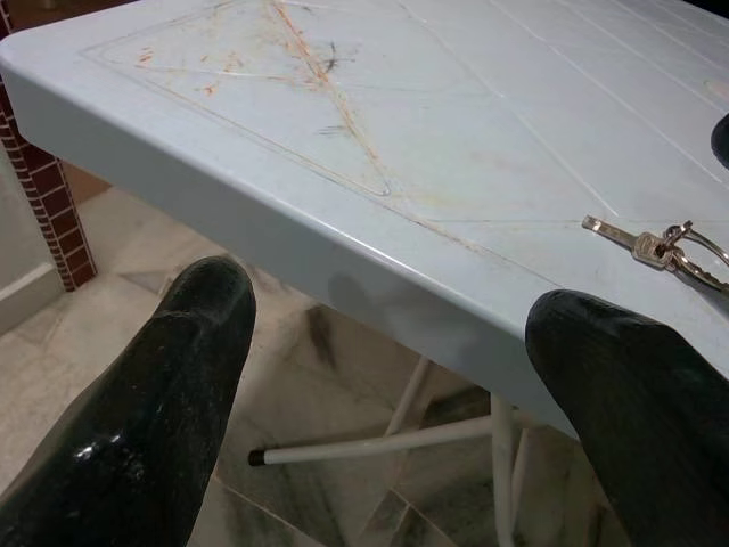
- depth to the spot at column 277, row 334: 96 cm
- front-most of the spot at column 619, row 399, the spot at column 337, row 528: the spot at column 619, row 399
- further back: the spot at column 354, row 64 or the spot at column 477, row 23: the spot at column 477, row 23
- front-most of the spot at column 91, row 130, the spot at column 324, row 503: the spot at column 91, row 130
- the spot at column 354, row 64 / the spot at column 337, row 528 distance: 76 cm
